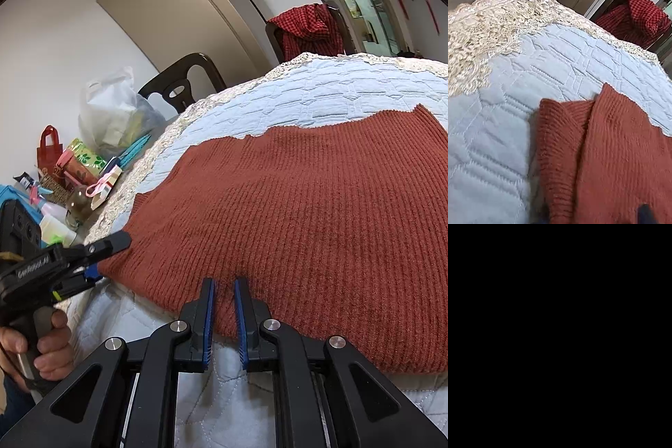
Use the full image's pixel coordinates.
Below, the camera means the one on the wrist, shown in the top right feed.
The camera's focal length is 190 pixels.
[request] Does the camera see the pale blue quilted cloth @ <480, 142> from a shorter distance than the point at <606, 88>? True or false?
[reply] true
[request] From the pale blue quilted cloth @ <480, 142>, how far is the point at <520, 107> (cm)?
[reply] 5cm
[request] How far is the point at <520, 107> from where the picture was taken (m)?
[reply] 0.16m
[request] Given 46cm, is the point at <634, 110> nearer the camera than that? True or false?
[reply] true
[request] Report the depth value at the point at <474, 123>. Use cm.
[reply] 13cm
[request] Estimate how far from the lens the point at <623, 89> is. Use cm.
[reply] 28cm
